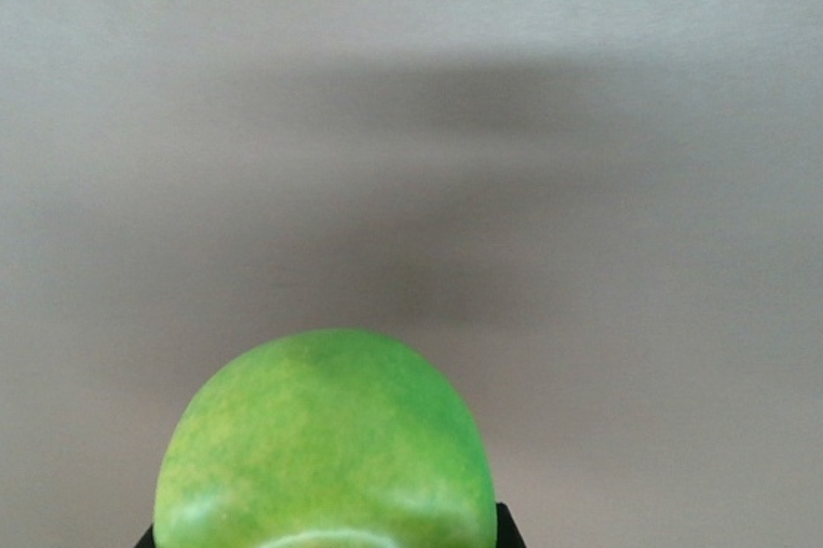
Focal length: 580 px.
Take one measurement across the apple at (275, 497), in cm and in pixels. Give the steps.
Physical size ~ 7.1 cm
Edge pixels: (155, 499), (493, 494)
Apparent size = sqrt((493 - 155)**2 + (499 - 494)**2) = 338 px
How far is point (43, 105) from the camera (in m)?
0.348
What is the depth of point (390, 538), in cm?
10.8
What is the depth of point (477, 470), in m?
0.121
